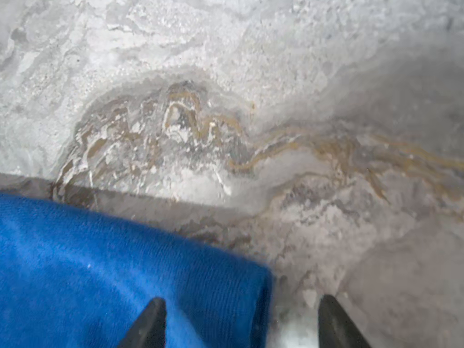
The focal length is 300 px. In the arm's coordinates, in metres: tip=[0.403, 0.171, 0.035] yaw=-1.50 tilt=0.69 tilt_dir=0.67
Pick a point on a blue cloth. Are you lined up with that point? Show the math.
Blue cloth: at (24, 282)
Where the gripper would land if lowered straight down: (253, 299)
Error right in the picture: about -0.127 m
Error up in the picture: about -0.013 m (as if seen from straight overhead; perspective puts the point's pixel above the landing spot)
Picture right, in the arm's axes = (cos(yaw), sin(yaw)) = (cos(-1.50), sin(-1.50)) = (0.071, -0.997)
Picture up, in the arm's axes = (-sin(yaw), cos(yaw)) = (0.997, 0.071)
Move = error right * picture right + error up * picture up = -0.127 * (0.071, -0.997) + (-0.013) * (0.997, 0.071) = (-0.022, 0.126) m
New position = tip + move = (0.403, 0.171) + (-0.022, 0.126) = (0.381, 0.297) m
Length of the move = sqrt((-0.022)^2 + 0.126^2) = 0.128 m
Lined up (within 0.02 m)? 0.128 >= 0.02, so no
